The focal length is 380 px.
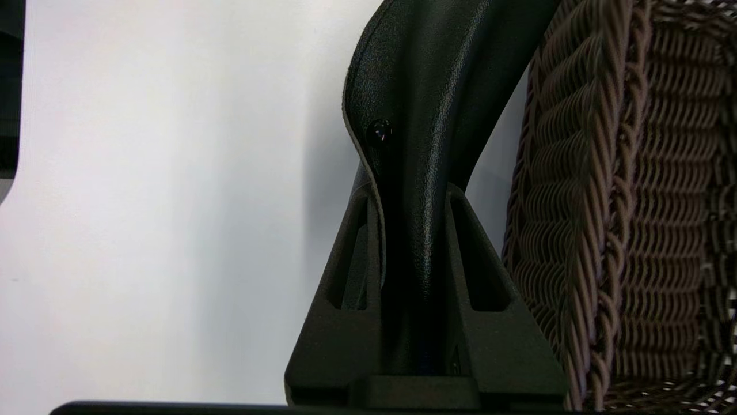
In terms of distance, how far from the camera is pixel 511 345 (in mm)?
73

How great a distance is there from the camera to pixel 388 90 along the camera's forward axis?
10.1cm

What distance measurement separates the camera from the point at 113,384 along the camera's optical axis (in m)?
0.220

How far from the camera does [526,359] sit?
7.0 cm

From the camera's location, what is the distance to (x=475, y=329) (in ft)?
0.249

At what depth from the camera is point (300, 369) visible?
0.227 feet

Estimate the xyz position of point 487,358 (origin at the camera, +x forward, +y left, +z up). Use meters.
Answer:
(0.070, -0.029, -0.027)

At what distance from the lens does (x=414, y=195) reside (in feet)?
0.320

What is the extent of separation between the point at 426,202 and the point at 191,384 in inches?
8.24

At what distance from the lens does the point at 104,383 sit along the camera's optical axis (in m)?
0.218

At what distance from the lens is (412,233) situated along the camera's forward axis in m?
0.099

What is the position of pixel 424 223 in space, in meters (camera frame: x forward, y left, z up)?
(0.097, -0.023, -0.001)

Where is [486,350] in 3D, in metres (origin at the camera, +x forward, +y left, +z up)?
(0.072, -0.030, -0.026)
